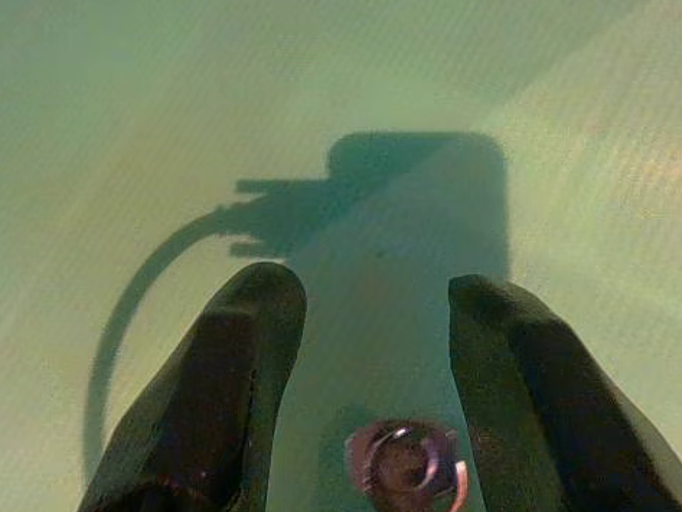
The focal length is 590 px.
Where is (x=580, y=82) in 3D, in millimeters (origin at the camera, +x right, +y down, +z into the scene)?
(56, -40, 137)

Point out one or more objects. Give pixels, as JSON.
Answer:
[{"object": "key ring", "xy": [405, 463]}]

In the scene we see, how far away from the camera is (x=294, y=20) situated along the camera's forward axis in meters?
0.16

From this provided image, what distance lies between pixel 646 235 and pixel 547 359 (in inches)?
2.67

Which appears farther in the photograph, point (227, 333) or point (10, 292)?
point (10, 292)

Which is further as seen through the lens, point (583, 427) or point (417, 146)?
point (417, 146)

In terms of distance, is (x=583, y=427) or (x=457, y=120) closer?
(x=583, y=427)

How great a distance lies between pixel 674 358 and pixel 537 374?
0.06 meters

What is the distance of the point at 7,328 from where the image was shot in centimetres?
14.5

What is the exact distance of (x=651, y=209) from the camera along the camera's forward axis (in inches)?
4.96

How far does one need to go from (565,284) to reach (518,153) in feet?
0.10

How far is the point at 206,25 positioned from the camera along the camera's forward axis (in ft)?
0.53

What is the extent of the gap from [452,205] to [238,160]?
5.4 cm

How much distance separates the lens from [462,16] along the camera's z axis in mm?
147

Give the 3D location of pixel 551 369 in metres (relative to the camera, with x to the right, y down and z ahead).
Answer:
(0.025, 0.014, 0.070)

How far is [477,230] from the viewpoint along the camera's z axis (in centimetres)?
13.2

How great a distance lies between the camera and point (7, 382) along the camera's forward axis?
0.14 metres

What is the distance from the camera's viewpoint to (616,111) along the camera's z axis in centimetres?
13.4
